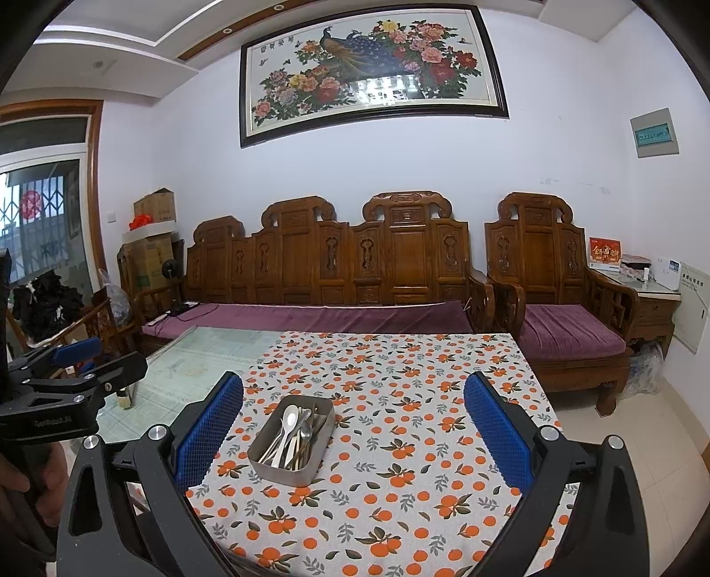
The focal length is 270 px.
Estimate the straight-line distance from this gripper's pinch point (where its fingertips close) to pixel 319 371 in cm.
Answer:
67.3

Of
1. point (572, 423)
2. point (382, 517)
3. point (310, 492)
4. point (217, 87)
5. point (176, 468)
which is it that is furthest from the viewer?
point (217, 87)

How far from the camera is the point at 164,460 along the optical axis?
5.8cm

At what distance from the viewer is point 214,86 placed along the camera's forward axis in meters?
1.537

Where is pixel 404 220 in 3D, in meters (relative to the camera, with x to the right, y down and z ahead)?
(0.299, -0.462, 1.532)

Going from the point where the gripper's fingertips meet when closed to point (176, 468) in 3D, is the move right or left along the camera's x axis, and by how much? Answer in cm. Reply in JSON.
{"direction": "left", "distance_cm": 5.7}

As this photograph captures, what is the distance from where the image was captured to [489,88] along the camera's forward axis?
114.3 centimetres

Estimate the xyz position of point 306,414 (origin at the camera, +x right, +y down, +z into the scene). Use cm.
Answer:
(-10.1, 24.7, 54.5)

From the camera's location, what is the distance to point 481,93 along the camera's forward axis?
3.850 feet

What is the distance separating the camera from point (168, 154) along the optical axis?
1829 mm

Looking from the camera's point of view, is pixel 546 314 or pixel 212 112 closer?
pixel 546 314

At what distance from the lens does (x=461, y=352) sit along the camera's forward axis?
2.603ft

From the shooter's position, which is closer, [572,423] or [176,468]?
[176,468]

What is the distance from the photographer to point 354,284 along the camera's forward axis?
5.359 ft

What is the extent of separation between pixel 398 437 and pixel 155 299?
1992 millimetres

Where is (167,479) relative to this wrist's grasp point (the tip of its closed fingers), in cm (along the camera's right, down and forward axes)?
(-5.2, 1.2, -8.0)

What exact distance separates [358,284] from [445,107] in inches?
48.56

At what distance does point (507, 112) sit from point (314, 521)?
197.9 cm

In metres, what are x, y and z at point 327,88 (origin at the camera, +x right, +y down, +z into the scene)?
(-0.167, -1.374, 1.391)

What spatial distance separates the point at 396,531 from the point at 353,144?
1.775 m

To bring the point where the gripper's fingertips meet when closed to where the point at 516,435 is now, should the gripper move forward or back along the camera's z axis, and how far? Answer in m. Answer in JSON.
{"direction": "back", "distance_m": 0.058}

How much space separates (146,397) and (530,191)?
2.074 metres

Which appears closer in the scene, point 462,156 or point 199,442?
point 199,442

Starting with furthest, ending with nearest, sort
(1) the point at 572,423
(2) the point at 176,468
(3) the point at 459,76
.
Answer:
1. (3) the point at 459,76
2. (1) the point at 572,423
3. (2) the point at 176,468

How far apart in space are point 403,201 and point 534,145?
0.944m

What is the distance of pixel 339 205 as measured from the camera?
1635 millimetres

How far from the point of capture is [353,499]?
1.208ft
